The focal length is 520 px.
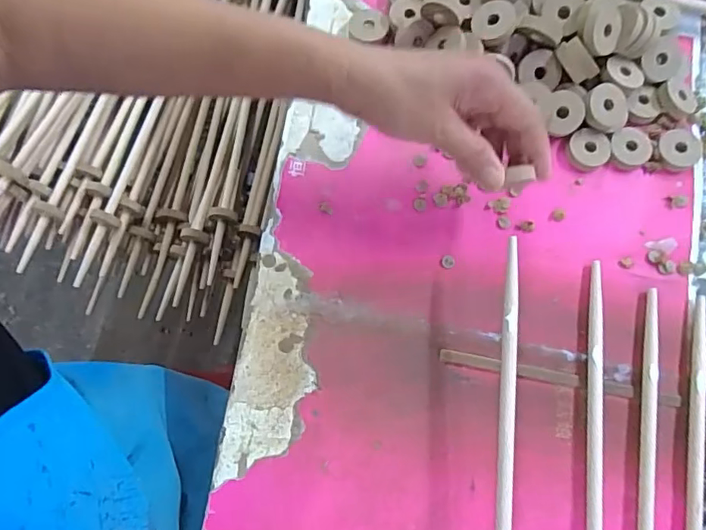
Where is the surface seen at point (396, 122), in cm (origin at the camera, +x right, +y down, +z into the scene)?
(2.8, -9.2, 34.7)

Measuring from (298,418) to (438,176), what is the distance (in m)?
0.227

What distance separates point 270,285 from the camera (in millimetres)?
410

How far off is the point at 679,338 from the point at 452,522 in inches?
8.97

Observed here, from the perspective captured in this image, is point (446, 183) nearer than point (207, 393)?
Yes

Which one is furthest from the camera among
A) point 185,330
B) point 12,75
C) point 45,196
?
point 185,330

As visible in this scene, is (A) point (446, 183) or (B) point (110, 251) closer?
(A) point (446, 183)

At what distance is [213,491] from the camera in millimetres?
360

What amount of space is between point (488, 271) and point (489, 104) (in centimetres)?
13.3

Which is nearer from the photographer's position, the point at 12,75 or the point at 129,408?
the point at 12,75

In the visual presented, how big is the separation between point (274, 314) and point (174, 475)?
15.0 centimetres

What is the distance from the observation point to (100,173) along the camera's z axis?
0.637m

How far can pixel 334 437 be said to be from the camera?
37.9 centimetres

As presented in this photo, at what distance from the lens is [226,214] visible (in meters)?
0.622

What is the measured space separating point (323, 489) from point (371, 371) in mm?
95

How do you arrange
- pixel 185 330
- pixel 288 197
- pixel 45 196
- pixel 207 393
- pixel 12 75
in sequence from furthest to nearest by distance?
1. pixel 185 330
2. pixel 45 196
3. pixel 207 393
4. pixel 288 197
5. pixel 12 75

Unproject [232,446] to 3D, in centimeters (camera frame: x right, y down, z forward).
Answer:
(-8.9, 13.4, 37.0)

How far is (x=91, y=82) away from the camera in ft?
1.092

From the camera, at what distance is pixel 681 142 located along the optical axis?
44.8 centimetres

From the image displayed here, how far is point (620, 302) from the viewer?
1.356 feet

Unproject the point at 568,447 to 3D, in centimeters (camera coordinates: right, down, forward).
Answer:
(16.3, 13.9, 38.2)

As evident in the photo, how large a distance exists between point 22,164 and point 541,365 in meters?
0.618

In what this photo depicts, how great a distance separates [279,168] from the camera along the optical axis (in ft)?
1.442
